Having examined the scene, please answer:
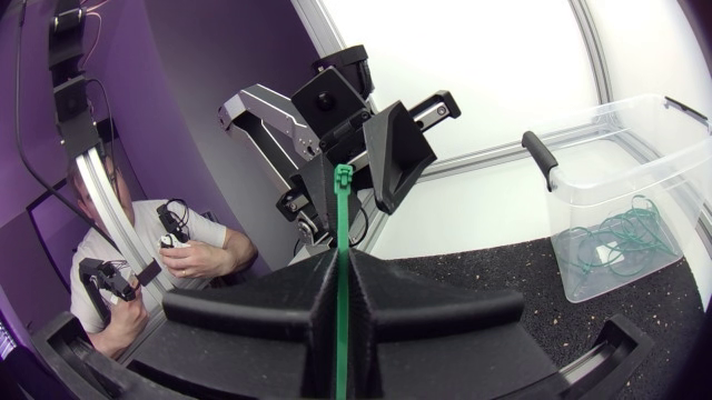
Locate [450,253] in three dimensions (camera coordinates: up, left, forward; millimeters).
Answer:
(-112, -176, 391)

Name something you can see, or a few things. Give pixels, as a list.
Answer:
- bin (623, 211)
- green cable tie (339, 279)

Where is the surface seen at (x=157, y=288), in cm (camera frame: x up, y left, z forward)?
(-11.4, 21.2, 21.0)

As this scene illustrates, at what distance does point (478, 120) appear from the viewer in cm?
61.8

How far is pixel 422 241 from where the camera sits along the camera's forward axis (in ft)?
1.57

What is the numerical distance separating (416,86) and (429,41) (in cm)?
13.7

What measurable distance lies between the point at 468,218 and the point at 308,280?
1.588 feet

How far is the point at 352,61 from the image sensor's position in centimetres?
22.4

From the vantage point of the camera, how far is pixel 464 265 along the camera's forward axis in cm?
35.0

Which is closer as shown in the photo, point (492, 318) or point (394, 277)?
point (492, 318)

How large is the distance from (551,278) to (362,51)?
0.36 m

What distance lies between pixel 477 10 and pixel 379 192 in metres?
0.66

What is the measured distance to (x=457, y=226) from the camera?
0.47 metres

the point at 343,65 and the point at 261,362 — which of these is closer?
the point at 261,362

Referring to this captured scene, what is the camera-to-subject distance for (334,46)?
643 mm

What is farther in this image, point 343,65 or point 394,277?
point 343,65

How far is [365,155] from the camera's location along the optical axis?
185 millimetres

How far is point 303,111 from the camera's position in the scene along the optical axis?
20.0 centimetres
